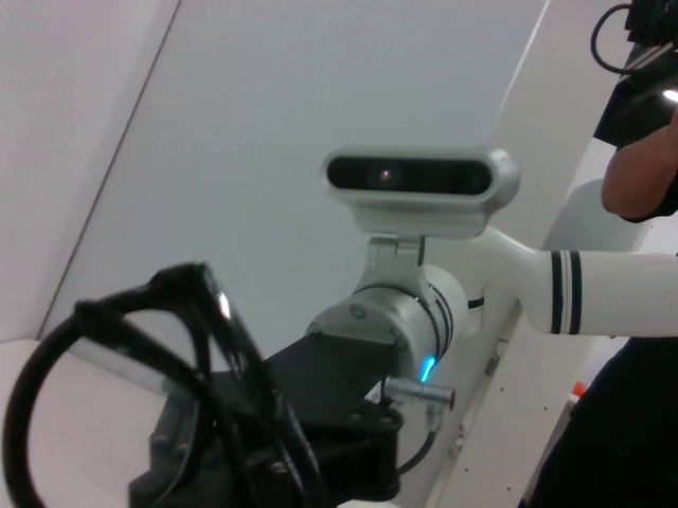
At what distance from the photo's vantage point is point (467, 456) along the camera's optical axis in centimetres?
176.3

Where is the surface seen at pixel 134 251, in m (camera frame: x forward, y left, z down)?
(0.747, 0.228, -0.006)

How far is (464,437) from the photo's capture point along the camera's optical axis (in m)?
1.78

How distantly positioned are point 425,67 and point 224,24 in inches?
9.17

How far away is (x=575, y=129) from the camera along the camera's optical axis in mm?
1743

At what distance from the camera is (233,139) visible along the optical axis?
0.73 m

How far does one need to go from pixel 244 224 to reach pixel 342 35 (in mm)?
237

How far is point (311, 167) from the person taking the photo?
0.72 m

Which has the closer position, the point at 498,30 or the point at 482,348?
the point at 498,30

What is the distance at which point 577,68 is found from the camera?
5.546ft

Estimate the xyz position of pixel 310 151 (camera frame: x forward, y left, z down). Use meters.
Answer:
(0.721, 0.024, -0.118)

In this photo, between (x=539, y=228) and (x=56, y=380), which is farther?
(x=539, y=228)

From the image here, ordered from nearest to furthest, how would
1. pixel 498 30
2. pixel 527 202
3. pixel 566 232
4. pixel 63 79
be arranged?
1. pixel 63 79
2. pixel 498 30
3. pixel 527 202
4. pixel 566 232

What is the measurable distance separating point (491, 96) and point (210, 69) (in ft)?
1.03

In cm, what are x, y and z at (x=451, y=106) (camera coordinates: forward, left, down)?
(70.3, -13.0, -16.4)

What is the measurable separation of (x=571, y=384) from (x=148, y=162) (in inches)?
54.06

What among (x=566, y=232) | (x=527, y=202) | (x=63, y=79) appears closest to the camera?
(x=63, y=79)

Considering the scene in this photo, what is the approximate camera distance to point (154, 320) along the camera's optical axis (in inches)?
29.40

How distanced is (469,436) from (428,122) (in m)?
1.26

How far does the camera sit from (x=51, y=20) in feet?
1.78

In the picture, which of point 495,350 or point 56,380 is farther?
point 495,350

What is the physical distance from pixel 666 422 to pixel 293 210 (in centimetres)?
55.8

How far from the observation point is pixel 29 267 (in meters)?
0.68
